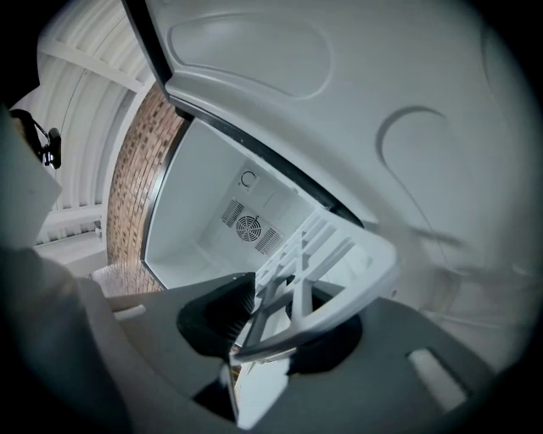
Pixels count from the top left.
<question>Work out how far point column 186, row 176 is from the camera's viewpoint. In centimetres, please. Digits only.</question>
<answer>22.0</answer>
<question>What's the depth of point column 209, row 139 in this frame (centimetres)? Digits only.</question>
<answer>20.1</answer>
<question>Camera distance of point column 237, row 256 (centimetres)? Digits only.</question>
<answer>42.2</answer>
<question>Point column 162, row 144 is less than 30 cm from camera, true?</question>
<answer>no</answer>
<question>From the camera, how far is point column 198, row 163 (centimetres)? Digits only.</question>
<answer>22.1</answer>
